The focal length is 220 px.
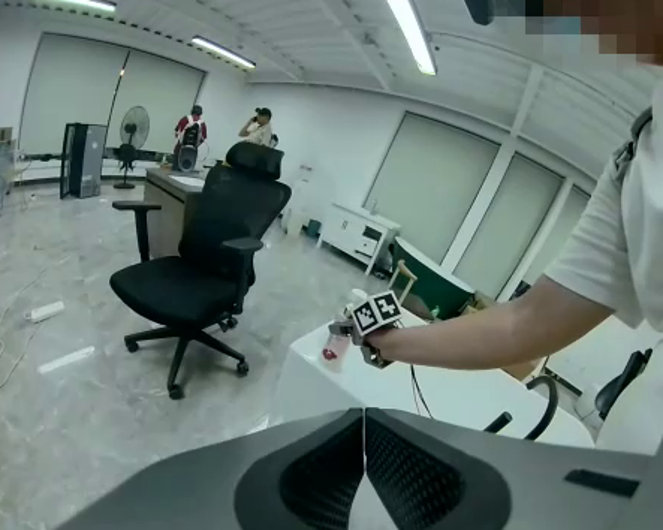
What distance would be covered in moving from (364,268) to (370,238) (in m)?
0.50

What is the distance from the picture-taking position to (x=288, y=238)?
135.62 inches

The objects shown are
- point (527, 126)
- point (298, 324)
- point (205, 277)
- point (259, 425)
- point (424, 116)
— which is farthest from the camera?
point (424, 116)

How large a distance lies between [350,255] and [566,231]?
10.097ft

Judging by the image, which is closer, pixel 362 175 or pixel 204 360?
pixel 204 360

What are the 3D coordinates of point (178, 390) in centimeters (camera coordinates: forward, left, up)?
(83.9, 70.8, -52.8)

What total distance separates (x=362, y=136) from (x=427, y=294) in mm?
2663

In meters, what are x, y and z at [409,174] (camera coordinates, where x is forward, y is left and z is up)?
(3.246, -1.134, 1.400)

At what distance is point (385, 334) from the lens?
42.6 cm

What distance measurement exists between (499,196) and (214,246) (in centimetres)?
333.8

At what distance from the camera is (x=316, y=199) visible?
12.987ft

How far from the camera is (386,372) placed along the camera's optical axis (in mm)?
662

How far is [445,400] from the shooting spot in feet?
1.98

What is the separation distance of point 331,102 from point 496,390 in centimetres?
455.3

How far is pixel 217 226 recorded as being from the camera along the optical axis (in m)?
1.17

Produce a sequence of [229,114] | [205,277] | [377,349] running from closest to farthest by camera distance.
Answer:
[377,349]
[205,277]
[229,114]

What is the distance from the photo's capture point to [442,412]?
21.72 inches

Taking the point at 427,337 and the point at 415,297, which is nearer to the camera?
the point at 427,337

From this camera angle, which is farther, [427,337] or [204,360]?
[204,360]

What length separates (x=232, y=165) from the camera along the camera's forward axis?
1.22 meters

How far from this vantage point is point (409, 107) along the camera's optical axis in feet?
9.99

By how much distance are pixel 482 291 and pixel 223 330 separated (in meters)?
3.26

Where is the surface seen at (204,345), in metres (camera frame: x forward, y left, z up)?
(1.182, 0.743, -0.434)
